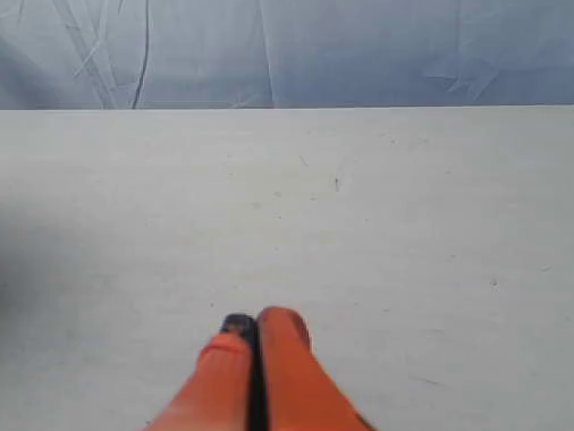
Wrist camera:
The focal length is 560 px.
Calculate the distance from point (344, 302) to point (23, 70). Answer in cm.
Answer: 67.3 cm
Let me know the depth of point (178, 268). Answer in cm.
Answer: 45.6 cm
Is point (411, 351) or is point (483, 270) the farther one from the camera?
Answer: point (483, 270)
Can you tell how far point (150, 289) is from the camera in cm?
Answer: 43.7 cm
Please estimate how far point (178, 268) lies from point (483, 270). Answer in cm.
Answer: 23.7 cm
